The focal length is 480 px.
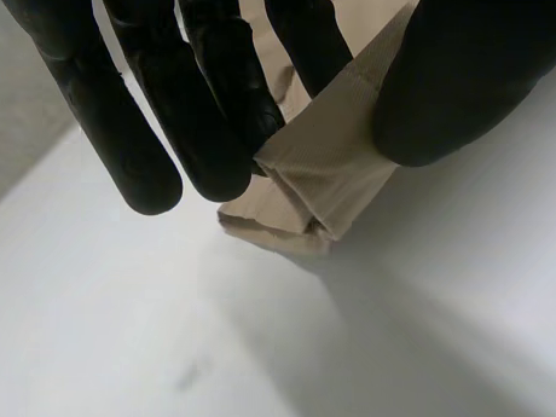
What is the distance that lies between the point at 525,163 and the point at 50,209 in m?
0.536

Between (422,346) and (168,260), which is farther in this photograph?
(168,260)

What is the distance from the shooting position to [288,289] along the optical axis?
0.934ft

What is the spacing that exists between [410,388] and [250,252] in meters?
0.146

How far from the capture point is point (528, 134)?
0.250 metres

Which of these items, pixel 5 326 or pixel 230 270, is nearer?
pixel 230 270

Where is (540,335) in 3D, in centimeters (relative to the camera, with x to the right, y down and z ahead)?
(10.7, 5.2, 19.3)

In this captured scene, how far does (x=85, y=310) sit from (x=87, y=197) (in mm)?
179

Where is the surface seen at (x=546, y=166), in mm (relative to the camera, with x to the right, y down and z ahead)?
(133, -21, 234)

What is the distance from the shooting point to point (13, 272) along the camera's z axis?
531 mm

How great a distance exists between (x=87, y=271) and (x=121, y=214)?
63mm

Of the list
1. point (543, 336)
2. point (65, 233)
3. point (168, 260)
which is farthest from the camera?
point (65, 233)

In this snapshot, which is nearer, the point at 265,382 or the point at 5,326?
the point at 265,382

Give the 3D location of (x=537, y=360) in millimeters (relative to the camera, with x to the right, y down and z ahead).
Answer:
(103, 61, 188)

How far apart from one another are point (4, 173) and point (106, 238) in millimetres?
380

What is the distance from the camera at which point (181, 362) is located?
0.297 meters

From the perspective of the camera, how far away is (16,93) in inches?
26.98

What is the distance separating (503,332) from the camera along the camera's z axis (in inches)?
7.92

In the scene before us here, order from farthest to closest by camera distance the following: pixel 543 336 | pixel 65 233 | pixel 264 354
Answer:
pixel 65 233 → pixel 264 354 → pixel 543 336

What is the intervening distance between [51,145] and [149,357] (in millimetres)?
533

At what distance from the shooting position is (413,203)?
26.6 cm

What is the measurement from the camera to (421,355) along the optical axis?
0.706 ft

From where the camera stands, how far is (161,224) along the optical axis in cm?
40.7
